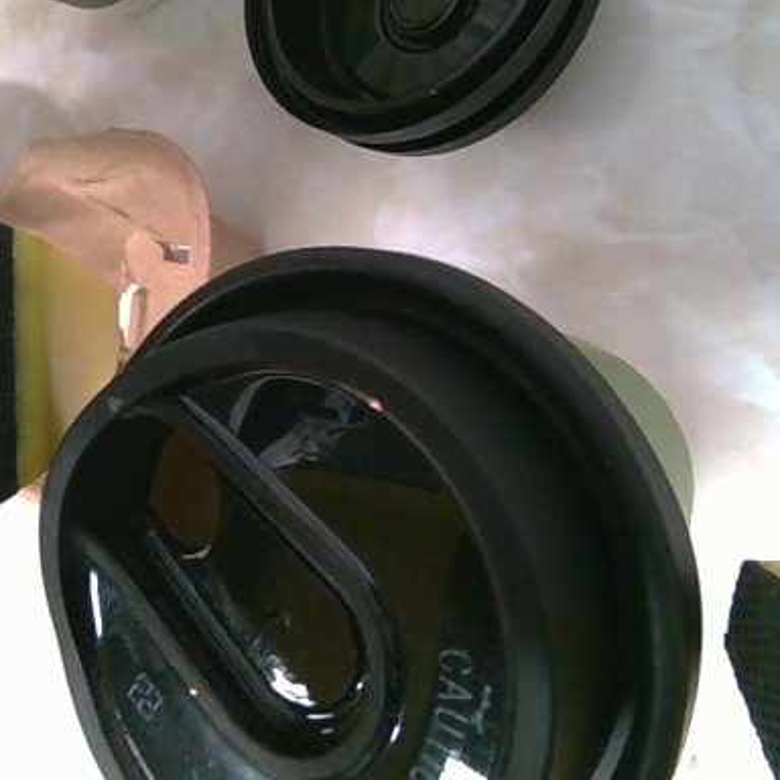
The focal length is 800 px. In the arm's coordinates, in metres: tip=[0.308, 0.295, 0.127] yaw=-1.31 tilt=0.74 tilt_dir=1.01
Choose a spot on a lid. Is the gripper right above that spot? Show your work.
Lid: pixel (362, 539)
Going straight down, the gripper lands at: (347, 602)
Offset right in the image ≈ 0.001 m
Offset up in the image ≈ 0.007 m
Image right, in the arm's axes = (cos(yaw), sin(yaw)) = (cos(-1.31), sin(-1.31)) = (0.258, -0.966)
Image up, in the arm's axes = (-sin(yaw), cos(yaw)) = (0.966, 0.258)
Move = offset right * image right + offset up * image up = 0.001 * (0.258, -0.966) + 0.007 * (0.966, 0.258) = (0.007, 0.001) m
Target = tip + move = (0.308, 0.295) + (0.007, 0.001) = (0.315, 0.296) m
Distance to move = sqrt(0.007^2 + 0.001^2) = 0.007 m
Lined up (within 0.02 m)? 0.007 < 0.02, so yes
